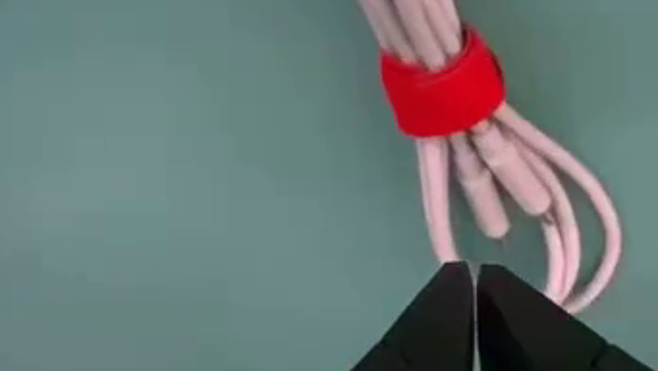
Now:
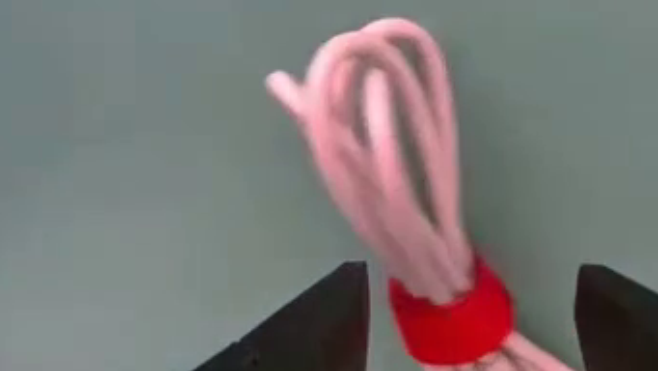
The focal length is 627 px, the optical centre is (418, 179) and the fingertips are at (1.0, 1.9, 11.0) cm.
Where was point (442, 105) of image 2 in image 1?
out of view
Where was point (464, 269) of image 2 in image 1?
[454, 32]
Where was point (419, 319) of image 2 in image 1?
[410, 87]
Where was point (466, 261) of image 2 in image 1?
[455, 26]
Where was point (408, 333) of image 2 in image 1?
[398, 105]
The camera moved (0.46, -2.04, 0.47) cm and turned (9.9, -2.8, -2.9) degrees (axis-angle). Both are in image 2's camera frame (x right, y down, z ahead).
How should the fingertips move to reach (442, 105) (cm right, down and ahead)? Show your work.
Match in image 1: out of view, so can't triangulate
Depth ≈ 10.7 cm
Right of the camera = (x − centre x) × depth / focal length = (442 − 418) × 10.7 / 627 = 0.4 cm
Down from the camera = (y − centre y) × depth / focal length = (105 − 179) × 10.7 / 627 = -1.3 cm
From the fingertips = (right, down, depth) − fingertips = (0.4, -1.3, 10.7) − (1.0, 1.9, 11.0) = (-0.6, -3.2, -0.3) cm
Would closing now pinch that exact spot? no
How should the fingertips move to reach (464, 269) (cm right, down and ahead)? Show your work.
Match in image 1: (454, 32)
Lens distortion: small
Without the rotation = (454, 32) rotated by (-9.9, 2.8, 2.9) degrees = (488, 145)
Disparity in y = 145 − 269 = -124 px
Pixels from centre = 145 − 179 = -34 px
Depth = (focal length × move down − pixels from centre × move ahead) / disparity = (627 × (-2.04) − (-34) × 0.47) / (-124) = (-1279.08 − (-15.98)) / (-124) = -1263.1 / (-124) = 10.2 cm
Right of the camera = (x − centre x) × depth / focal length = (464 − 418) × 10.2 / 627 = 0.7 cm
Down from the camera = (y − centre y) × depth / focal length = (269 − 179) × 10.2 / 627 = 1.5 cm
From the fingertips = (right, down, depth) − fingertips = (0.7, 1.5, 10.2) − (1.0, 1.9, 11.0) = (-0.3, -0.4, -0.8) cm
Would closing now pinch that exact spot? yes
